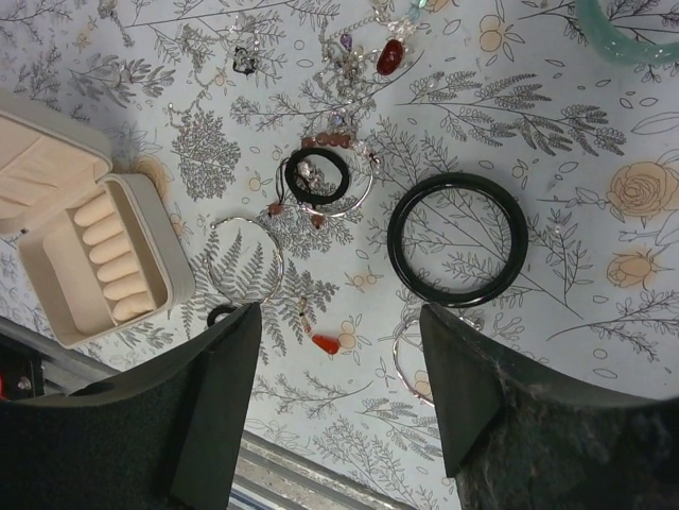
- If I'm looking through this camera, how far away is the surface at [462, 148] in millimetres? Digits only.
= 225
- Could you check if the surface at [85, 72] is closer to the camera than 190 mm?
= Nope.
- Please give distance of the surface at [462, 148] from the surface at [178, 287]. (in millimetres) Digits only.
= 216
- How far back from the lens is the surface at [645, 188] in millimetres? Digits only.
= 198
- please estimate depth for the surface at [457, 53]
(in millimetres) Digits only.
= 216
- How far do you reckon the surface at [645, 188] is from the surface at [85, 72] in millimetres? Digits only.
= 383
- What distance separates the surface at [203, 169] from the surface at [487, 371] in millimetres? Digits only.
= 261
